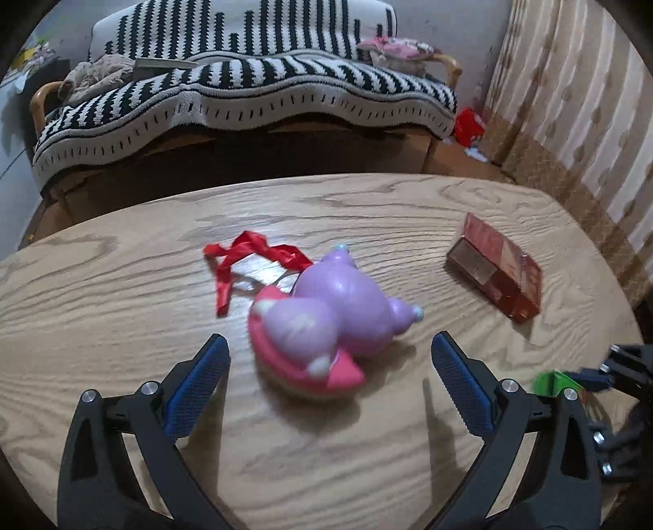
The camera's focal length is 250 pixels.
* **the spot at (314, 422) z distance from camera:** 101 millimetres
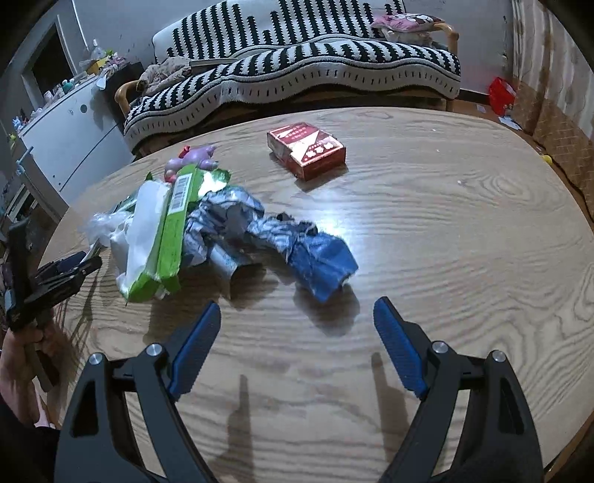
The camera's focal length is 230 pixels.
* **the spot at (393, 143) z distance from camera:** 252 millimetres
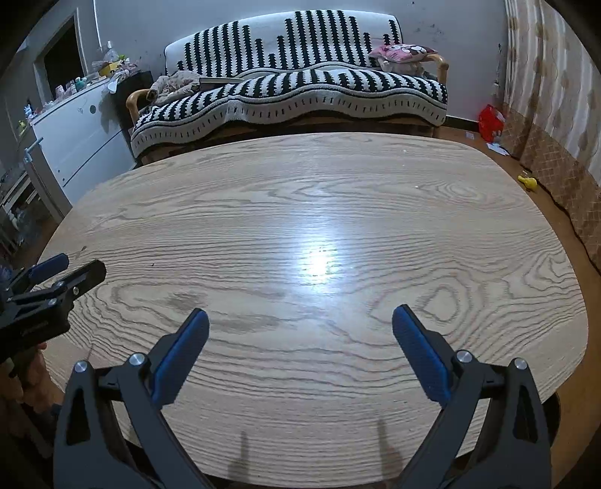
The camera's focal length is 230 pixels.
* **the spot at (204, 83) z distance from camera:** 904 millimetres
